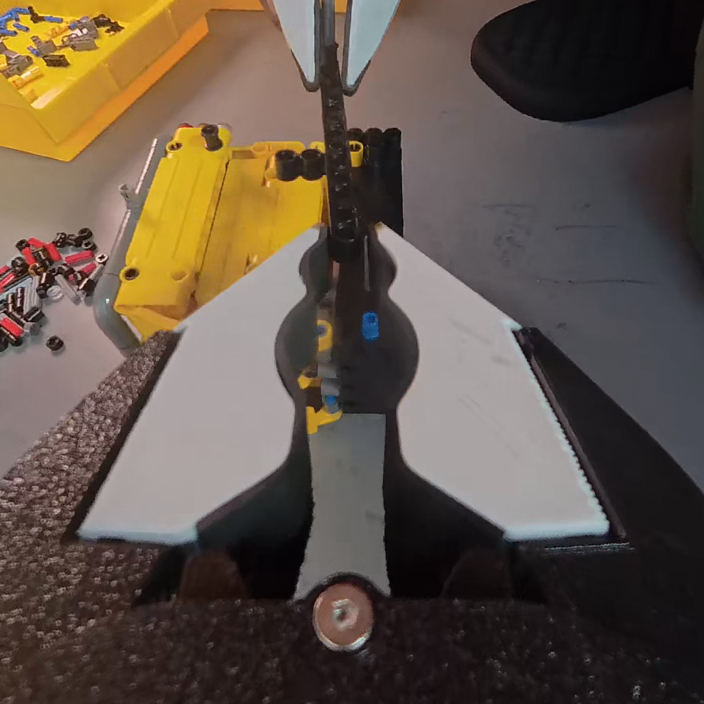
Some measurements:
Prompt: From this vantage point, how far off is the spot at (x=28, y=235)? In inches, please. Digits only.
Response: 13.2

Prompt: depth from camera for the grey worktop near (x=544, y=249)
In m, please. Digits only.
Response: 0.269

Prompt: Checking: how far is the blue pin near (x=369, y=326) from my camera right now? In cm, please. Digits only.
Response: 16.9

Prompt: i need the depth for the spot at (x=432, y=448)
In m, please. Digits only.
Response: 0.077

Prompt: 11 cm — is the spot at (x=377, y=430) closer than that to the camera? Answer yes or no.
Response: No.

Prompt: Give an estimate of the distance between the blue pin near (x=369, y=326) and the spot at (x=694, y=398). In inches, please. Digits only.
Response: 5.8

